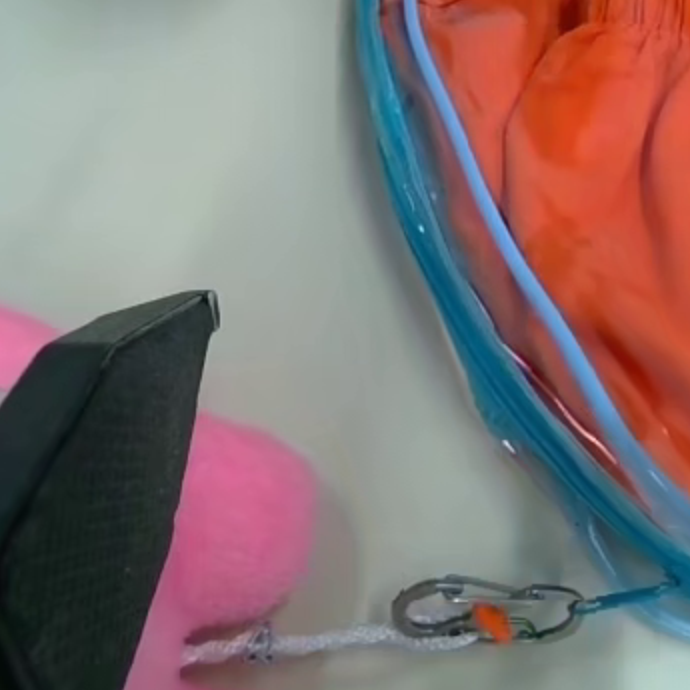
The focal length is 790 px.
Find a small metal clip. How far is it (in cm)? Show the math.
Location: (443, 619)
Edges: (392, 604), (580, 614)
Apparent size = sqrt((580 - 392)^2 + (614 - 604)^2) = 188 px
Physical size ≈ 3.4 cm
Distance from the camera = focal length * physical size / apparent size = 790 * 3.4 / 188 = 14.3 cm
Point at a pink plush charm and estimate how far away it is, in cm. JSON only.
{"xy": [243, 523], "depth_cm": 13.2}
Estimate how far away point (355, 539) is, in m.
0.15
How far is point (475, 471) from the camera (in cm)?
16.1
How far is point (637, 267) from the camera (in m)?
0.17
